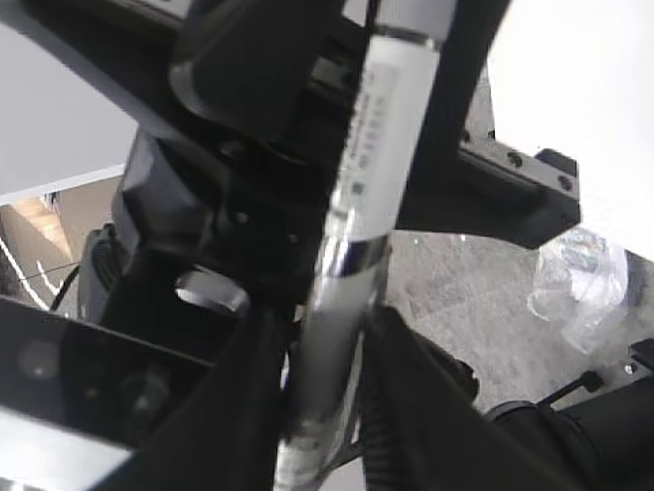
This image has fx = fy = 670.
(1) What's the depth of the surface at (x=458, y=434) in this frame (mm)?
Solution: 80
(2) Let me know the depth of the pen at (x=377, y=132). [mm]
Solution: 94
(3) Work out whether the surface at (x=95, y=31) or the surface at (x=592, y=8) is the more distant one.
Solution: surface at (x=592, y=8)
(4) Estimate the true distance between the surface at (x=95, y=31) and the pen at (x=377, y=132). [mm]
Solution: 72
(5) Find the distance between the surface at (x=515, y=362) and the surface at (x=0, y=52). [mm]
Solution: 959
(6) How far into the scene is the surface at (x=268, y=456), counting from the camera (mm)?
Solution: 96
